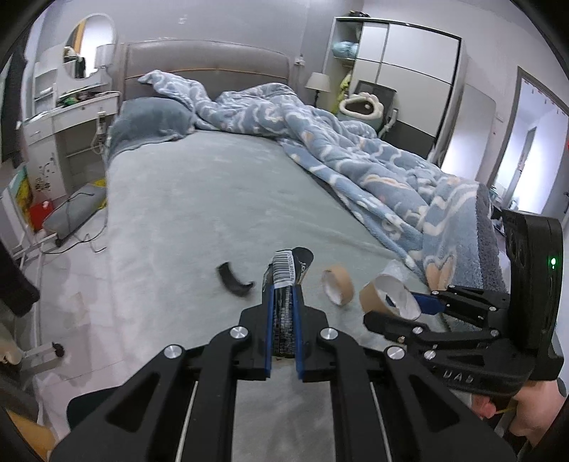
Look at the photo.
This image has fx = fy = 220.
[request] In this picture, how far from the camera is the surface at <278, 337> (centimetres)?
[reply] That's 9.9 cm.
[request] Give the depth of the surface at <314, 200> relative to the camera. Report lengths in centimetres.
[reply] Maybe 49.3 cm.
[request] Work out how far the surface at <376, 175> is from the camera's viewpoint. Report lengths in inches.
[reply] Approximately 18.1 in.
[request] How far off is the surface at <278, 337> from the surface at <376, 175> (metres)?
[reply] About 0.462 m.
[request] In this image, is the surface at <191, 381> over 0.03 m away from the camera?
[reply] yes
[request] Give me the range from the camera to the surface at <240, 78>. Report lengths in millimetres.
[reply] Depth: 1409 mm.
